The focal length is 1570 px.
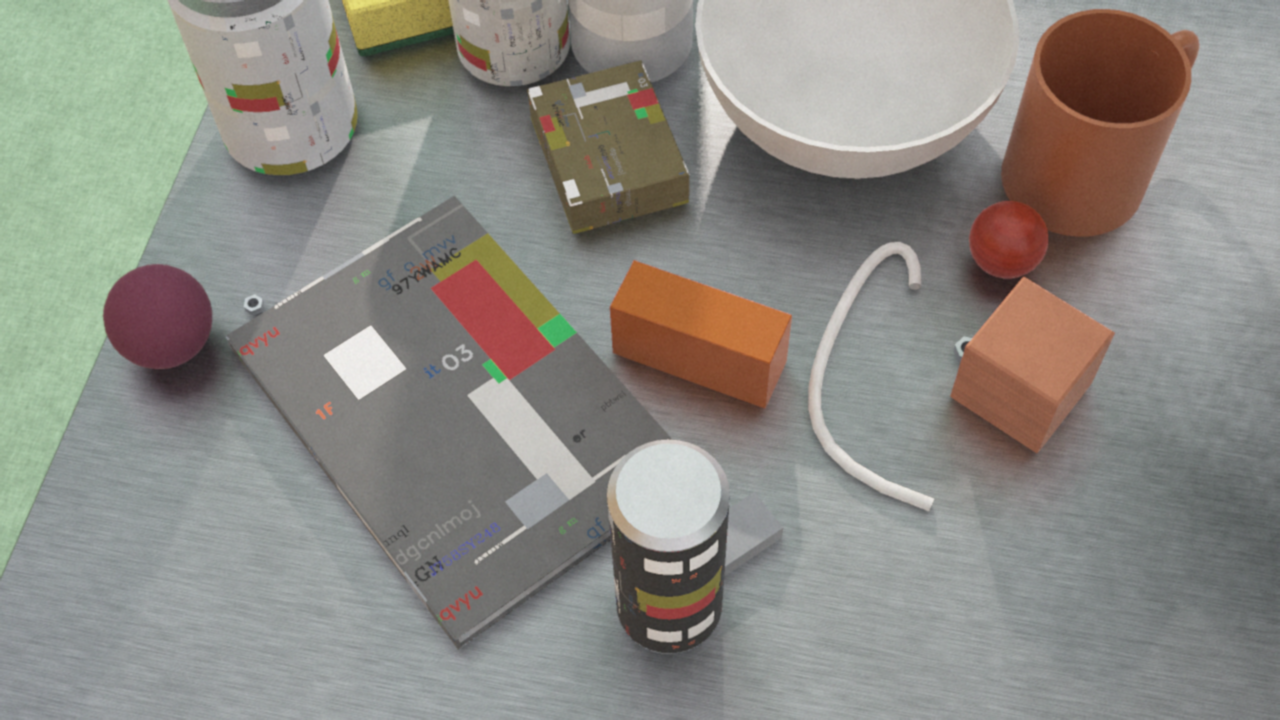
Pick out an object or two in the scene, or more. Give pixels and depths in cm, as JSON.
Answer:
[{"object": "block", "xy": [1030, 364], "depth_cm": 79.5}]

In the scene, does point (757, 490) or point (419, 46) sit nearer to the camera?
point (757, 490)

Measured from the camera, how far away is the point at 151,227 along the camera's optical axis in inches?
74.53

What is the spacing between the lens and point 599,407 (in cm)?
83.4

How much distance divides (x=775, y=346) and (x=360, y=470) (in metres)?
0.224

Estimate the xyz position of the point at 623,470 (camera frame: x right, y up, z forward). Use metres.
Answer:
(-0.007, -0.048, 0.681)

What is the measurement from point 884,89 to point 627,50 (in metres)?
0.157

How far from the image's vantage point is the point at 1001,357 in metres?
0.797

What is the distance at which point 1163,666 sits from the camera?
2.528 feet

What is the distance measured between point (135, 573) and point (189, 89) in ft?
4.318

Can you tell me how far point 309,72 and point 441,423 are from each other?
0.689ft

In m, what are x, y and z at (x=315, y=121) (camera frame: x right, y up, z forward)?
(-0.185, 0.136, 0.898)

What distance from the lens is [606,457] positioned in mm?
819

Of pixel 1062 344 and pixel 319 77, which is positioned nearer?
pixel 1062 344

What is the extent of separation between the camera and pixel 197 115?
1.979m

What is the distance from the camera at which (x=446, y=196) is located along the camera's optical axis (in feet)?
3.028

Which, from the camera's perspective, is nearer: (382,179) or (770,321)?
(770,321)

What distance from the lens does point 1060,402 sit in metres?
0.785
